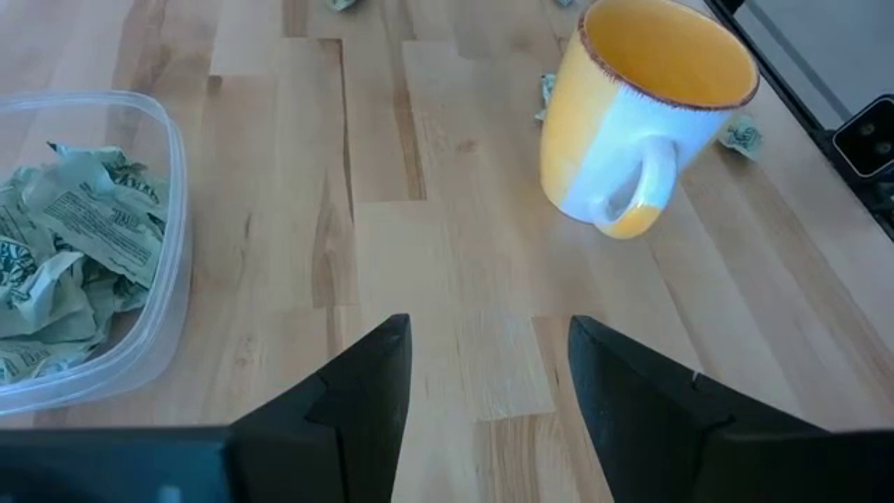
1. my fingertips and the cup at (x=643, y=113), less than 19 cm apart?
Yes
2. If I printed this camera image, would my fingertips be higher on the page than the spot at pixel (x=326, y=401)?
Yes
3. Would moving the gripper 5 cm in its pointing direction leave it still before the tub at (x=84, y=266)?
Yes
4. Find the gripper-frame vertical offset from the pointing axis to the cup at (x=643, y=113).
Up 4.7 cm
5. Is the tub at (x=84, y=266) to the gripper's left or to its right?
Left
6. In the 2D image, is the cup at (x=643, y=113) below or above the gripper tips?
Above
